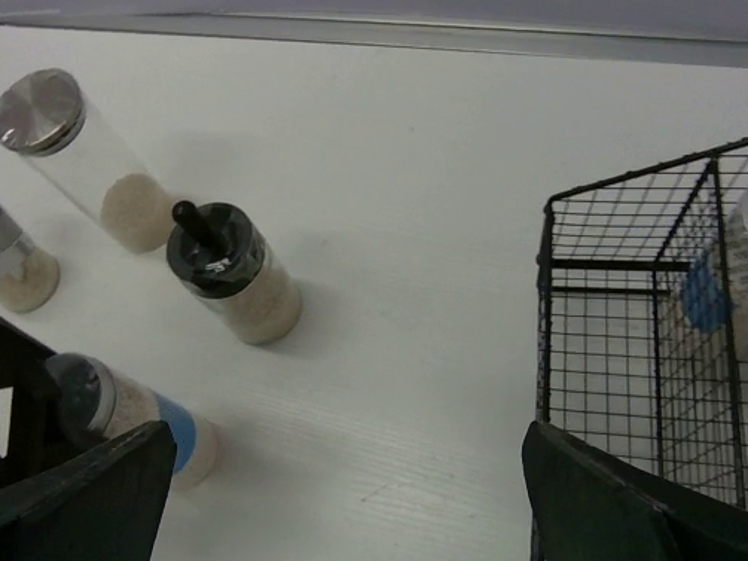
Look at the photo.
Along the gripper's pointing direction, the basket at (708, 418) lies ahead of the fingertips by 13.3 cm.
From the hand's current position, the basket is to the right.
